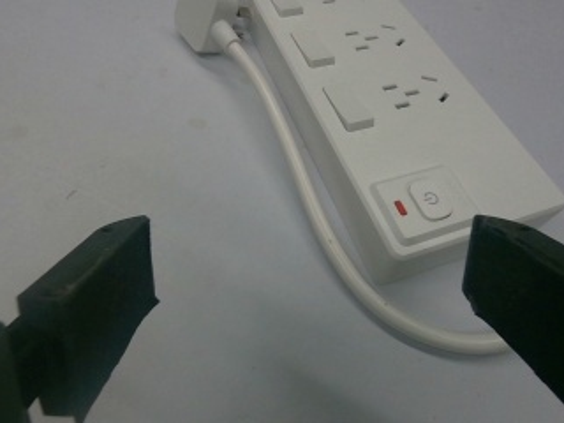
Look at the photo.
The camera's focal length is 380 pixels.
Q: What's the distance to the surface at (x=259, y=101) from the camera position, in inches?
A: It's roughly 8.3 in from the lens.
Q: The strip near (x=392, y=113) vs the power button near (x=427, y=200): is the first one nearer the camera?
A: no
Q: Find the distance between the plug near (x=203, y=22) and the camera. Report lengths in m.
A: Maybe 0.209 m.
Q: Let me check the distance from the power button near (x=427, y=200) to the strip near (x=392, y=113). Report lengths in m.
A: roughly 0.049 m
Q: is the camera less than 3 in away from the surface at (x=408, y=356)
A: no
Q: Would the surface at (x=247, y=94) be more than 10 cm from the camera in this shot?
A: yes
